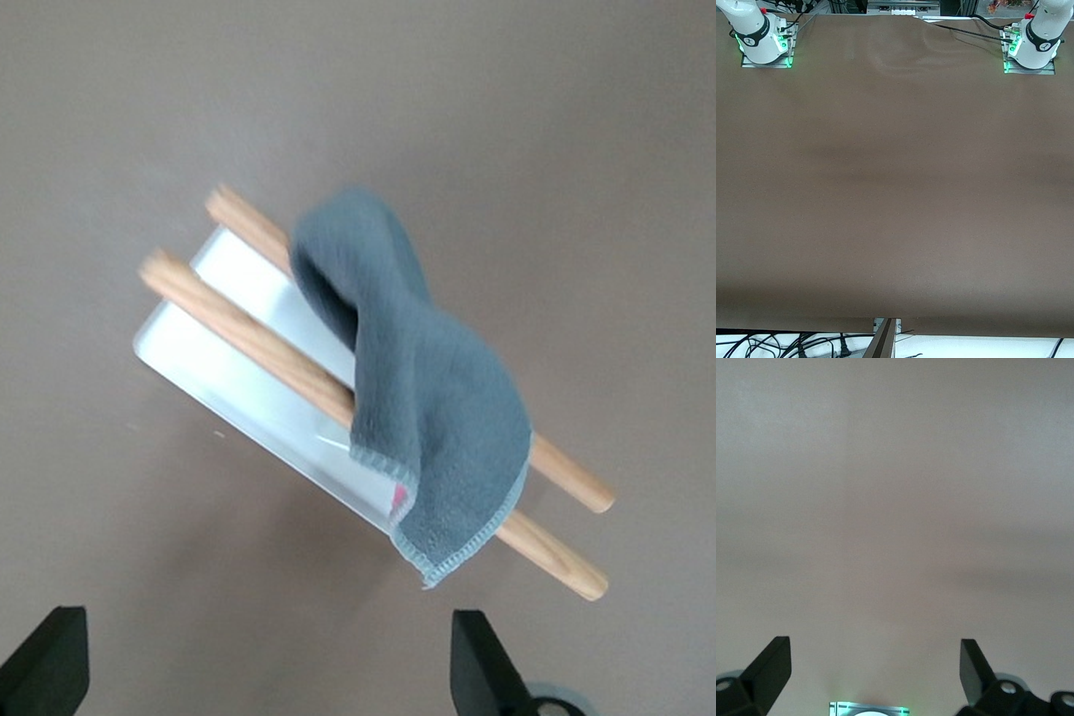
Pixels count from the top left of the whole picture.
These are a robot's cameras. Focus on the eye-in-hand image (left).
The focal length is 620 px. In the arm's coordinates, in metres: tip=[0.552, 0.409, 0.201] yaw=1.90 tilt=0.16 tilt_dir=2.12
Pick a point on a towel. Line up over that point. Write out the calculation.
Towel: at (427, 398)
Going straight down, the gripper lands at: (241, 476)
Offset right in the picture ≈ 0.057 m
Offset up in the picture ≈ 0.056 m
Picture right, in the arm's axes = (cos(yaw), sin(yaw)) = (cos(1.90), sin(1.90)) = (-0.323, 0.946)
Picture up, in the arm's axes = (-sin(yaw), cos(yaw)) = (-0.946, -0.323)
Move = offset right × picture right + offset up × picture up = 0.057 × (-0.323, 0.946) + 0.056 × (-0.946, -0.323) = (-0.071, 0.036) m
Goal = tip + move = (0.552, 0.409) + (-0.071, 0.036) = (0.481, 0.445) m
Length of the move = √((-0.071)² + 0.036²) = 0.080 m
Already lined up (within 0.02 m)? 0.080 ≥ 0.02, so no
